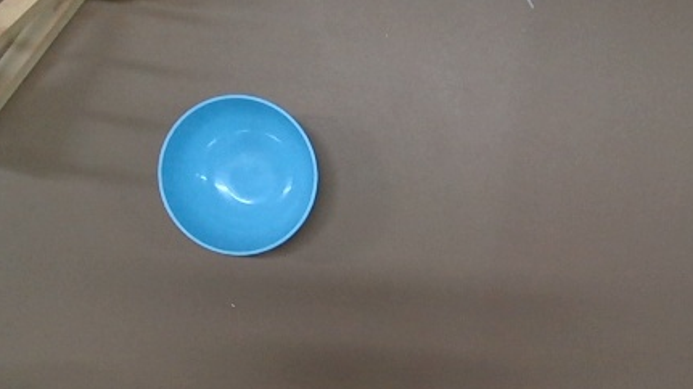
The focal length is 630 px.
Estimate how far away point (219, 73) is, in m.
0.57
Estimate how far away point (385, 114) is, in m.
0.57
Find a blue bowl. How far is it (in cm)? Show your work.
Pixel: (237, 174)
Edges: (180, 118), (295, 232)
Size in the image = √((295 - 180)² + (232 - 118)²) = 162 px
Actual size ≈ 13.6 cm
Distance = focal length · actual size / size in the image = 630 · 13.6 / 162 = 52.9 cm
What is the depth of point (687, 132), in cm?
56.7
